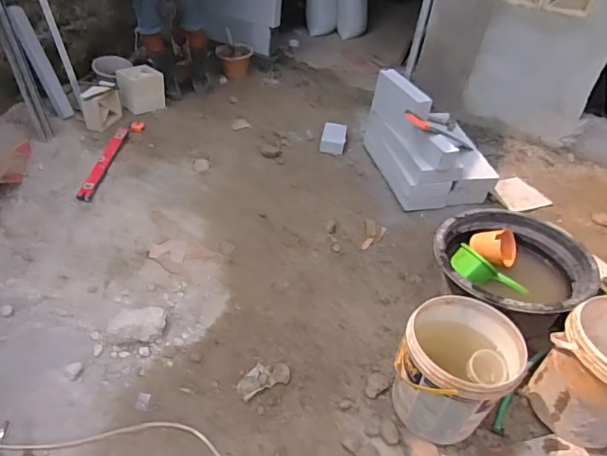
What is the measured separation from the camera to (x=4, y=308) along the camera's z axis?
1677 millimetres

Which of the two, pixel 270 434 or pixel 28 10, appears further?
pixel 28 10

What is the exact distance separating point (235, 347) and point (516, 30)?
1955mm

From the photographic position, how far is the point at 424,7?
99.35 inches

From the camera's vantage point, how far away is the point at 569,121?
2.47m

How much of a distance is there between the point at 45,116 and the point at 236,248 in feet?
4.08

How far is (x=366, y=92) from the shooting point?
2848 millimetres

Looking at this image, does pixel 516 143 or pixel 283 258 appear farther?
pixel 516 143

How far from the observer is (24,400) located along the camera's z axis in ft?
4.73

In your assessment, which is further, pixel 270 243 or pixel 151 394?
pixel 270 243

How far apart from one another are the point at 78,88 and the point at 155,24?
1.765 ft

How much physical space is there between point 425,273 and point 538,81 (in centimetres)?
121.1

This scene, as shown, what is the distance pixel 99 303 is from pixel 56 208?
54.9cm

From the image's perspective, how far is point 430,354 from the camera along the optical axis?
141.7cm

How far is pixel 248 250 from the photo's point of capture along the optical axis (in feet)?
6.20

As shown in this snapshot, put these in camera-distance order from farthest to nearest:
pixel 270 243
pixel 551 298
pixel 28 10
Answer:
pixel 28 10
pixel 270 243
pixel 551 298

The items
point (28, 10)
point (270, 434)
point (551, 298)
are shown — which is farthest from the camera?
point (28, 10)

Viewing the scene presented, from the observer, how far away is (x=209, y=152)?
2.38 m

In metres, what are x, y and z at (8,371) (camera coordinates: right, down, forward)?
(-1.005, 0.489, 1.503)

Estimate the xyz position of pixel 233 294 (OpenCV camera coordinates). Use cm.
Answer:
(-27.6, 25.8, 179.9)

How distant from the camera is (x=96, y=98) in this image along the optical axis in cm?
232.4

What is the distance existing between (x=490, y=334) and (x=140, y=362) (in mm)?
1113

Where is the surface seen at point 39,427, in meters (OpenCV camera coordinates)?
(-0.831, 0.631, 1.395)
